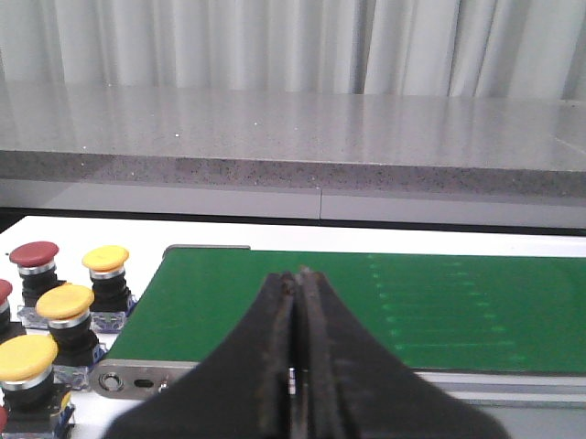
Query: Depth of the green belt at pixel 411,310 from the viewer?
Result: 0.337 metres or so.
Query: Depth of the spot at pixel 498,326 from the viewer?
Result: 0.320 metres or so.
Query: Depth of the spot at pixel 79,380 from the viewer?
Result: 0.340 metres or so.
